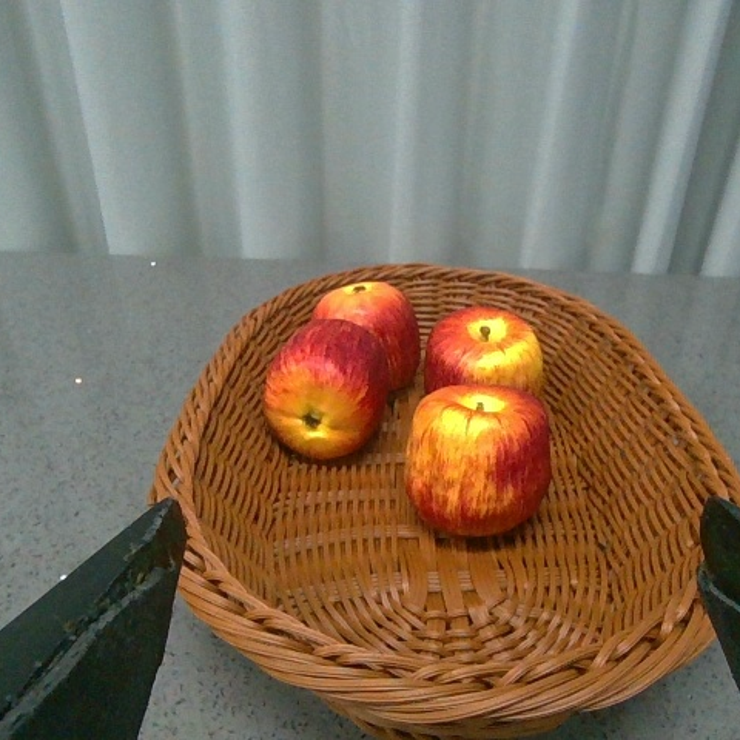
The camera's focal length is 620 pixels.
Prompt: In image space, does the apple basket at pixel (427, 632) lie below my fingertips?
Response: yes

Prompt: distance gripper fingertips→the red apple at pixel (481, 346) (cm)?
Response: ~24.6 cm

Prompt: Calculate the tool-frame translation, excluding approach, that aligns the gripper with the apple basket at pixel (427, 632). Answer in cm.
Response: right by 1.2 cm, down by 14.2 cm

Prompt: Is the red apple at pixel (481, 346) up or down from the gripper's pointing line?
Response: down

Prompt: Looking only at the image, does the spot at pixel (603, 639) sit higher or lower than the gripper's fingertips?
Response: lower

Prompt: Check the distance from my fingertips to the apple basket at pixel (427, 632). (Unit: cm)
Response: ~16.6 cm

